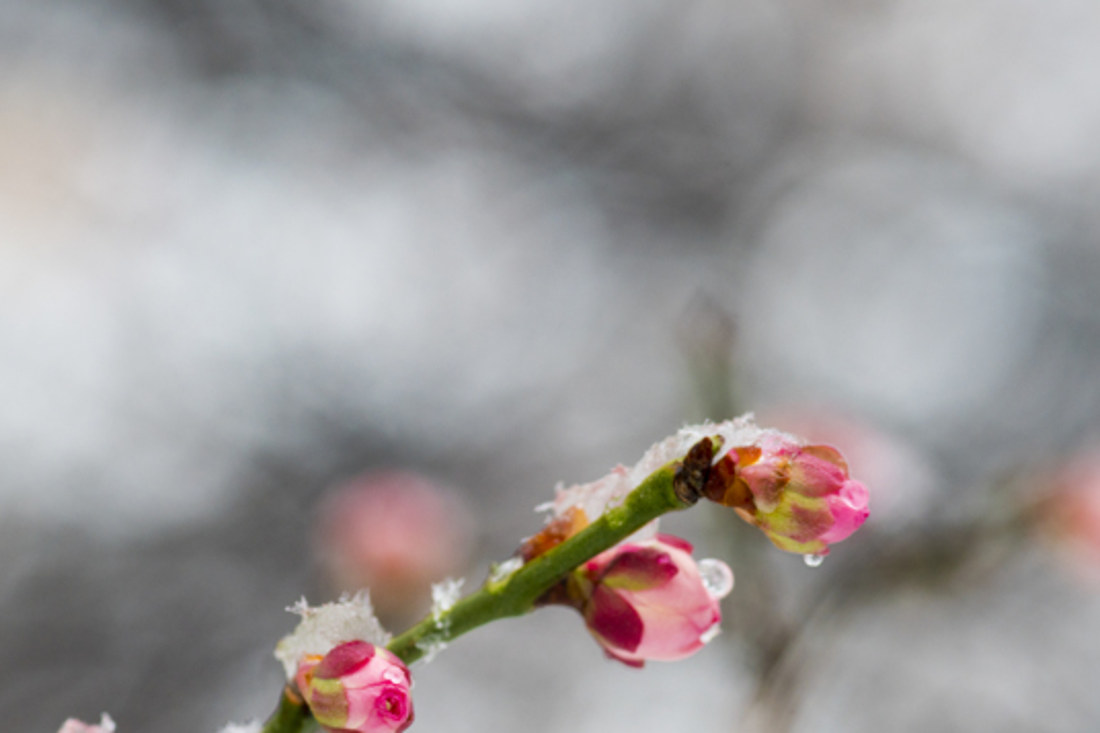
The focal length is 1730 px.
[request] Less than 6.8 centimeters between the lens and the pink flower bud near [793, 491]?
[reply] no
